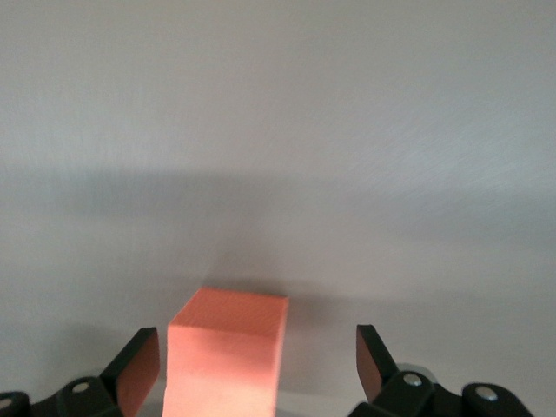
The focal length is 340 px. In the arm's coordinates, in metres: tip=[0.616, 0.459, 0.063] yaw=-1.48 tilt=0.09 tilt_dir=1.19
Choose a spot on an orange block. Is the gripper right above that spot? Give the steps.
Orange block: at (228, 352)
Where the gripper would land: (261, 322)
Error right in the picture: about -0.015 m
Error up in the picture: about -0.011 m
Picture right, in the arm's axes = (cos(yaw), sin(yaw)) = (cos(-1.48), sin(-1.48)) = (0.091, -0.996)
Picture up, in the arm's axes = (-sin(yaw), cos(yaw)) = (0.996, 0.091)
Move = error right * picture right + error up * picture up = -0.015 * (0.091, -0.996) + (-0.011) * (0.996, 0.091) = (-0.012, 0.014) m
Target = tip + move = (0.616, 0.459) + (-0.012, 0.014) = (0.604, 0.473) m
Distance to move = sqrt((-0.012)^2 + 0.014^2) = 0.018 m
Lined up (within 0.02 m)? 0.018 < 0.02, so yes
